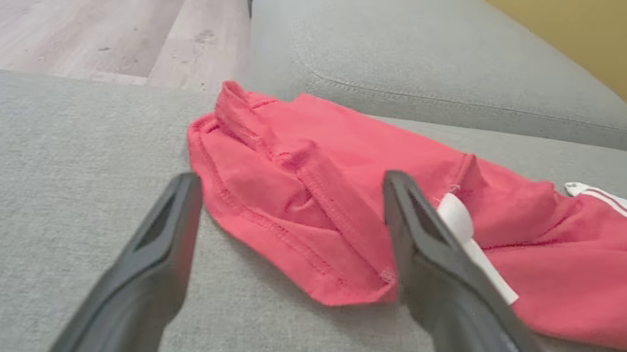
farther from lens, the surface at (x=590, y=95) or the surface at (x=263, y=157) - The surface at (x=590, y=95).
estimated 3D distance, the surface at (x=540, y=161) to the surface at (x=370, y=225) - 25 centimetres.
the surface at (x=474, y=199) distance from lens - 26 centimetres.
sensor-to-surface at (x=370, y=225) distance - 22 centimetres.
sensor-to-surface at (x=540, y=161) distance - 40 centimetres.
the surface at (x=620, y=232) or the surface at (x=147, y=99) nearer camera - The surface at (x=620, y=232).
